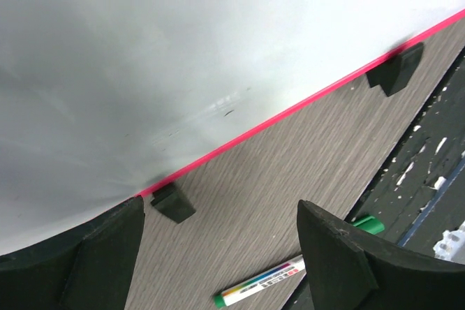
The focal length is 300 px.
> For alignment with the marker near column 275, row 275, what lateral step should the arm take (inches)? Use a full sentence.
Relative to the jaws, the side-to-side position of the marker near column 275, row 275 is 1.6 in right.
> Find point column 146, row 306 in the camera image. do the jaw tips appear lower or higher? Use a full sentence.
The jaw tips are higher in the camera image.
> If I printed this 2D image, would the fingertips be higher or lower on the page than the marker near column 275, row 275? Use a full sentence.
In the 2D image, the fingertips appear higher than the marker near column 275, row 275.
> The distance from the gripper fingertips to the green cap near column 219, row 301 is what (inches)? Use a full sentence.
Measured at the fingertips, my distance to the green cap near column 219, row 301 is 4.4 in.
